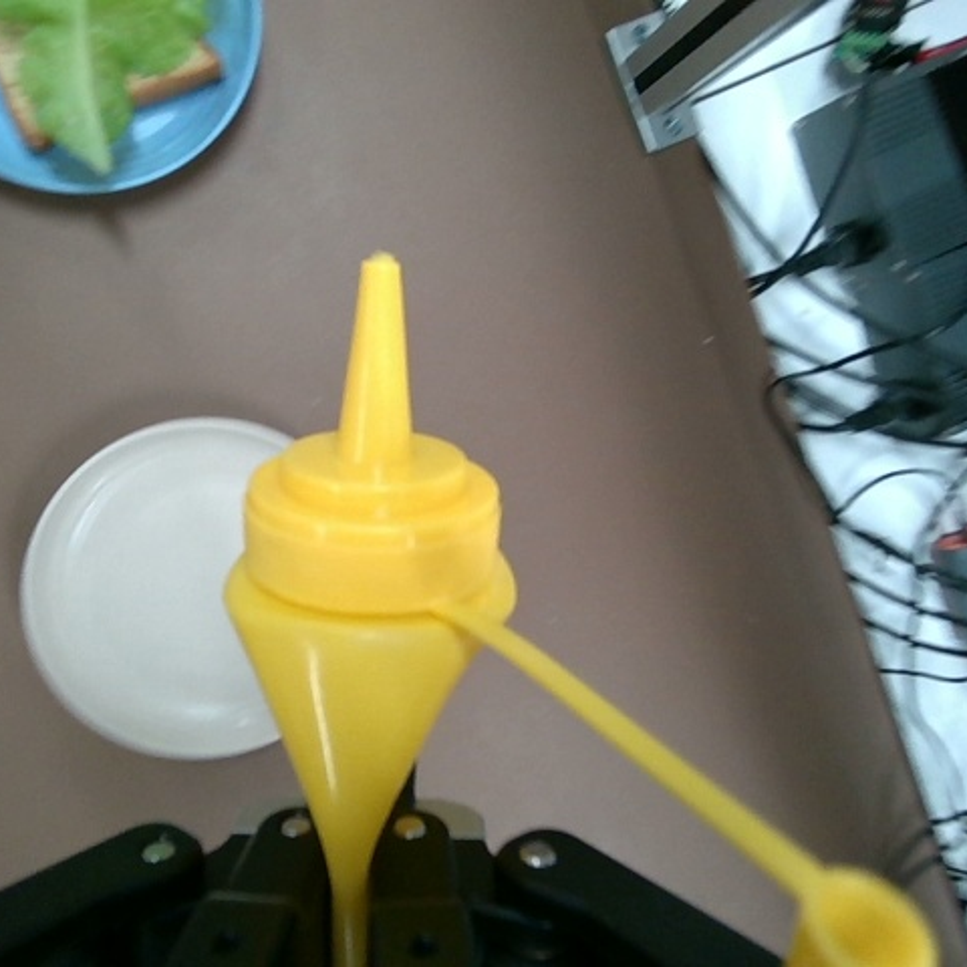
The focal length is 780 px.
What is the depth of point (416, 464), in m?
0.113
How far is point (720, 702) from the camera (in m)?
0.565
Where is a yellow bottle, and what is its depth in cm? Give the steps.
Position in the image: (371, 522)
Edge pixels: (240, 560), (470, 656)
Size in pixels = √((470 − 240)² + (656 − 560)²) = 249 px
Physical size ≈ 3.6 cm
Depth = focal length × physical size / size in pixels = 780 × 3.6 / 249 = 11.3 cm
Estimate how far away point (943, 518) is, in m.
0.594
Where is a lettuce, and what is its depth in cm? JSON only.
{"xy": [81, 45], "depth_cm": 38.8}
